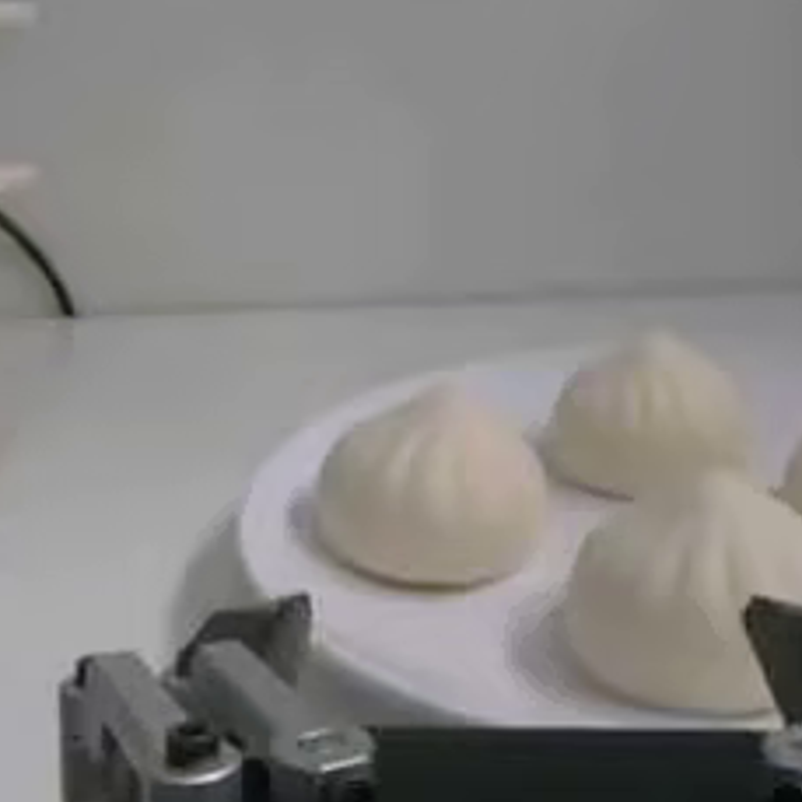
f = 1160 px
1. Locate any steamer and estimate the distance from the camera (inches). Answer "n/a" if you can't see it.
n/a
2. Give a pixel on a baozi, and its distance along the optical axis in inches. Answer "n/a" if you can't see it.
(436, 488), 14 inches
